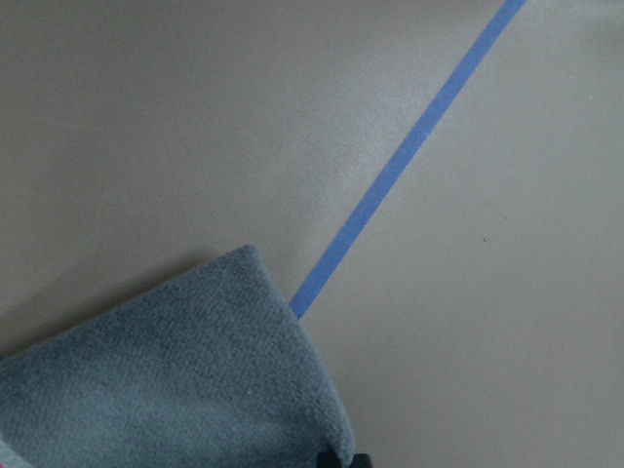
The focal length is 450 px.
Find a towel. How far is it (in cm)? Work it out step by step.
Position in the image: (175, 390)
Edge pixels: (11, 356), (318, 356)
Span in pixels = 318 − 11 = 307 px
Physical span ≈ 11.2 cm
Depth = focal length × physical span / span in pixels = 450 × 11.2 / 307 = 16.4 cm
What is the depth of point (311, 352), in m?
0.169
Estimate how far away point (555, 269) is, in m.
0.295
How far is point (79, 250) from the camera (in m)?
0.184
